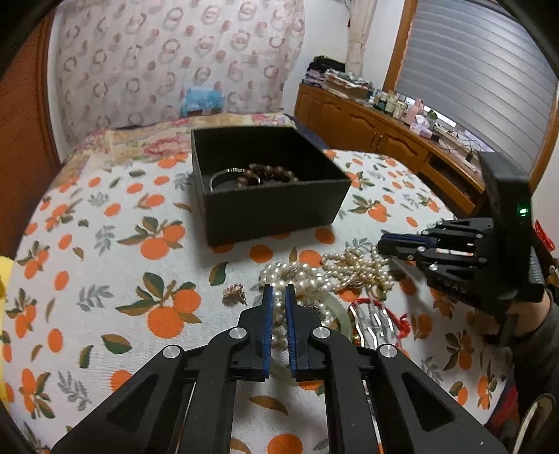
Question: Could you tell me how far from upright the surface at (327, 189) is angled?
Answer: 1°

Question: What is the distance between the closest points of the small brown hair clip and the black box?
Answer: 0.04 m

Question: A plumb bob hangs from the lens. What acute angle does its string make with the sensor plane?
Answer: 45°

